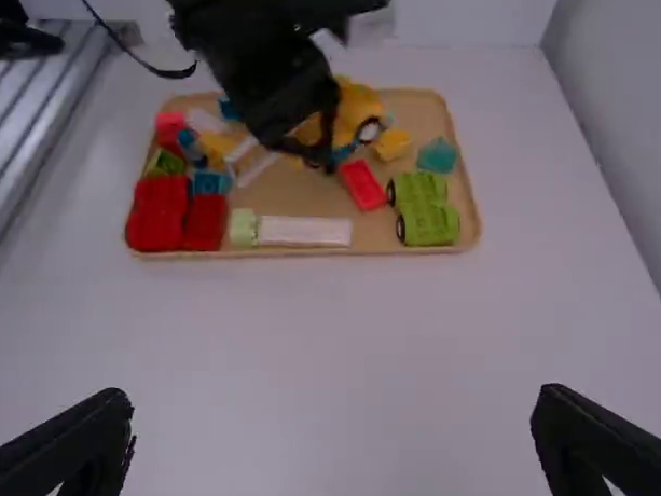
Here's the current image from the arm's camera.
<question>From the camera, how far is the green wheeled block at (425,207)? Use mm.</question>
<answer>445 millimetres.</answer>
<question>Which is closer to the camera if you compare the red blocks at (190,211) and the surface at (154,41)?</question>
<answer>the red blocks at (190,211)</answer>
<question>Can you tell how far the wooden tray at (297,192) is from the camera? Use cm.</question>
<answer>48.6 centimetres.</answer>
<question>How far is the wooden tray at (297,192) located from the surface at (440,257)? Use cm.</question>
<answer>Looks like 17.5 centimetres.</answer>
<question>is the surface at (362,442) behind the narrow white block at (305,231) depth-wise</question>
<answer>No.</answer>
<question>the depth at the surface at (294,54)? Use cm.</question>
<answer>Estimated at 27.6 centimetres.</answer>
